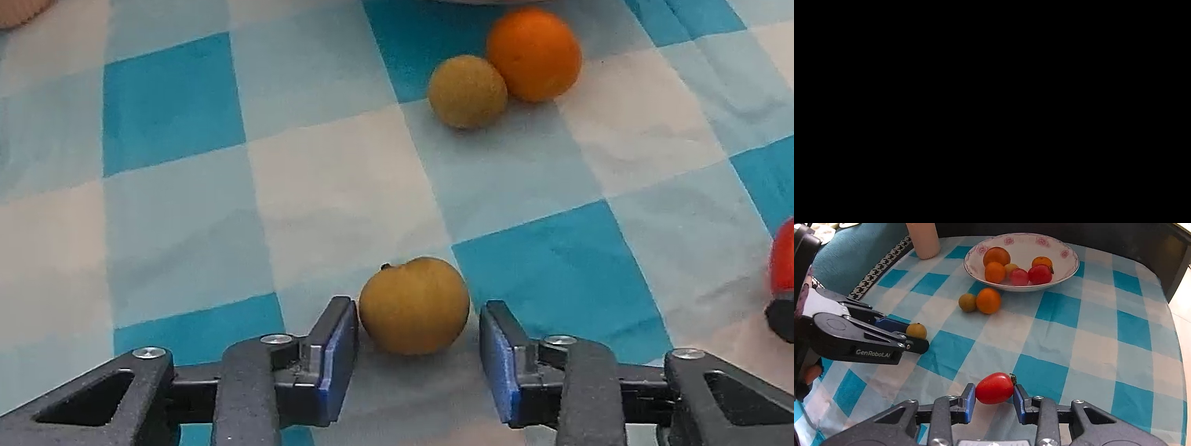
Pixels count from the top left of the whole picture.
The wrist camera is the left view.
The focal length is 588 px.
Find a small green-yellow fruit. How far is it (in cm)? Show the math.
Position in the image: (466, 91)
Opposite edges: (428, 103), (504, 82)
Span in the image = √((504 − 428)² + (103 − 82)²) = 79 px
Real span ≈ 2.7 cm
Distance = focal length × real span ÷ span in the image = 588 × 2.7 ÷ 79 = 20.1 cm
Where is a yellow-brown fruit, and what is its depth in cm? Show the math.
Position in the image: (413, 304)
Opposite edges: (405, 263), (425, 355)
Span in the image = √((425 − 405)² + (355 − 263)²) = 94 px
Real span ≈ 2.4 cm
Distance = focal length × real span ÷ span in the image = 588 × 2.4 ÷ 94 = 15.0 cm
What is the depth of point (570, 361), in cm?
9.9
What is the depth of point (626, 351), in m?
0.168
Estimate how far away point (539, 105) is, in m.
0.213
